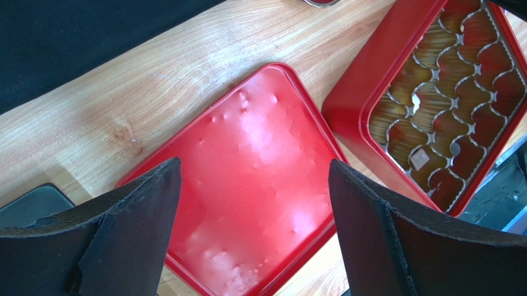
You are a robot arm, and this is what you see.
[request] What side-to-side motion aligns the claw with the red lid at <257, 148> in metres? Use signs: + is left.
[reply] -0.001
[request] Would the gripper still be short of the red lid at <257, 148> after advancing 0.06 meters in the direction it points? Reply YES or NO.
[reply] YES
